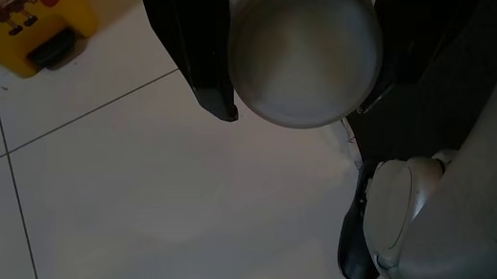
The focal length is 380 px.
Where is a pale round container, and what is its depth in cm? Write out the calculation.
Pixel: (305, 37)
Opposite edges: (230, 29), (379, 26)
Span in pixels = √((379 − 230)² + (29 − 26)²) = 149 px
Real span ≈ 3.3 cm
Depth = focal length × real span / span in pixels = 380 × 3.3 / 149 = 8.4 cm
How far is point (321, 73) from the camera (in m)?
0.090
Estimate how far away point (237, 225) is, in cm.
60.0
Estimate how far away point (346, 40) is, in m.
0.085
